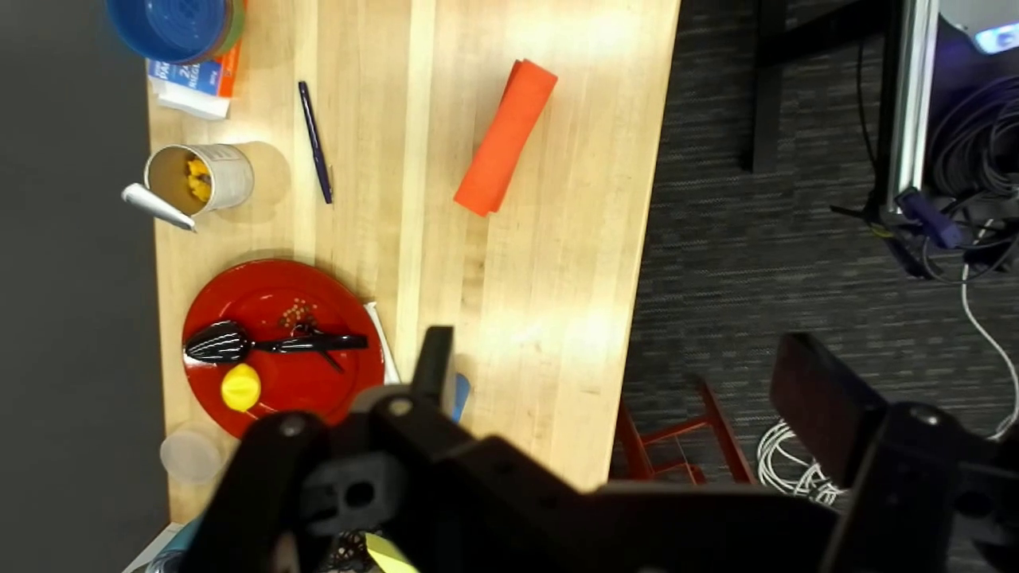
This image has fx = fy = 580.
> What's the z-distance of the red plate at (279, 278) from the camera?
71.1 centimeters.
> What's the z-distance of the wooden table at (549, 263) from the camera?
69.9 centimeters.
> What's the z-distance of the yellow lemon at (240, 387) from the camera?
71.8 centimeters.
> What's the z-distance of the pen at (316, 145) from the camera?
67.9 centimeters.
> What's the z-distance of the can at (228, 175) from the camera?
65.0 centimeters.
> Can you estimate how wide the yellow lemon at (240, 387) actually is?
5.3 centimeters.
